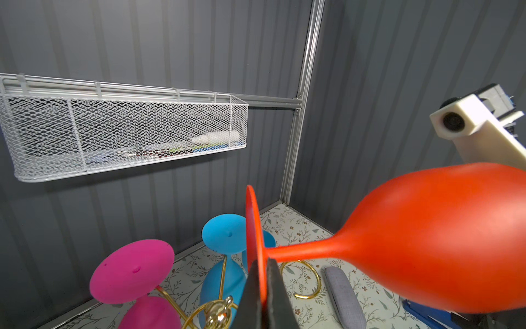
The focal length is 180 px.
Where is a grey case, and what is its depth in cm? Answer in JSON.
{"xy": [342, 295], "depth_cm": 48.9}
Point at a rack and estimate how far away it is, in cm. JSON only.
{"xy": [79, 127], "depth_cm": 25.9}
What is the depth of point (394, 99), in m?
0.579
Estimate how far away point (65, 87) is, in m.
0.310
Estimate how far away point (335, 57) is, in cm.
68.3
